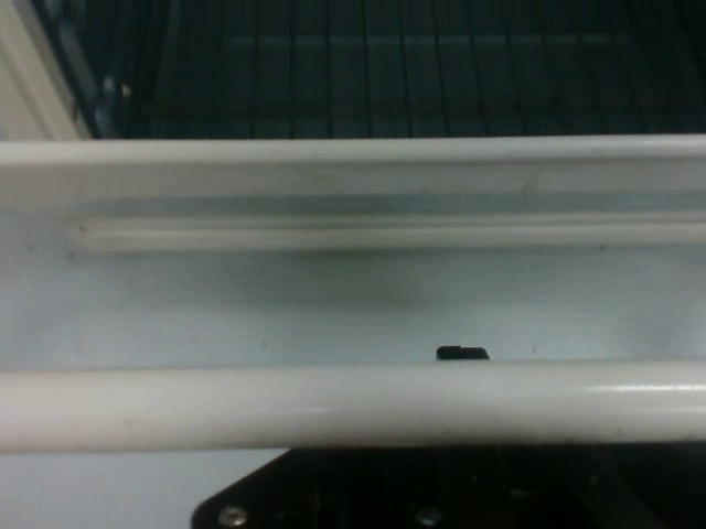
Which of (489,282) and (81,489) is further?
(489,282)

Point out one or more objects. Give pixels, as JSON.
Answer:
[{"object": "handle", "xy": [353, 401]}]

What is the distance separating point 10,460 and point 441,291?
0.24 m

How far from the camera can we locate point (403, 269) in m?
0.39

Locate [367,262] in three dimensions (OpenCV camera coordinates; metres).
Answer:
(0.008, -0.001, 0.389)

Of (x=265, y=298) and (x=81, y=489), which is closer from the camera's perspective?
(x=81, y=489)

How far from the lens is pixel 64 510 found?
320mm

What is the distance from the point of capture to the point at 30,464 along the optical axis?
0.33m

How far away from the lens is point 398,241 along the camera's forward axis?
0.38 meters

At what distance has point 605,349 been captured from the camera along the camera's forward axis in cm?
36.9

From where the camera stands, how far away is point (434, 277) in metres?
0.39

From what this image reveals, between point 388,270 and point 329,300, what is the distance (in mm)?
39

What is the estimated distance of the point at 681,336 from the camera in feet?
1.22

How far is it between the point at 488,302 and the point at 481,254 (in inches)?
1.21

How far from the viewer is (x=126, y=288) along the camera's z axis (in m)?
0.38

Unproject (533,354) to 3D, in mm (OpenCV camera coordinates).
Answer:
(98, 49, 365)

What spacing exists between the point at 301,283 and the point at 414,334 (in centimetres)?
7.0
